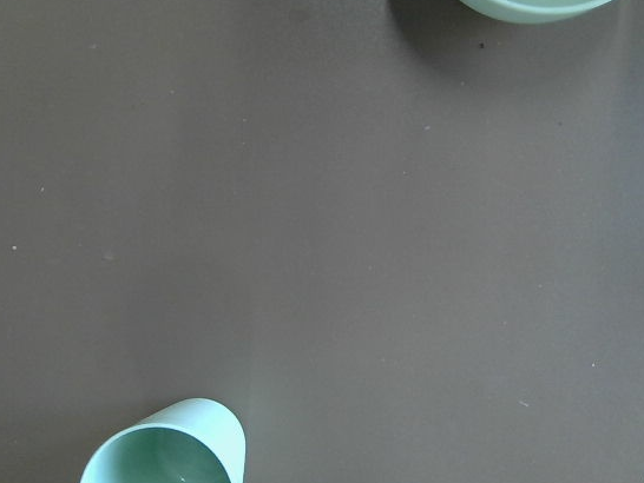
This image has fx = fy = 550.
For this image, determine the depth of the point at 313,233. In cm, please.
33.0 cm
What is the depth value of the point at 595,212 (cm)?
32.7 cm
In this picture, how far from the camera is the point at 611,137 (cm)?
32.7 cm
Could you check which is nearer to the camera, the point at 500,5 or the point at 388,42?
the point at 500,5
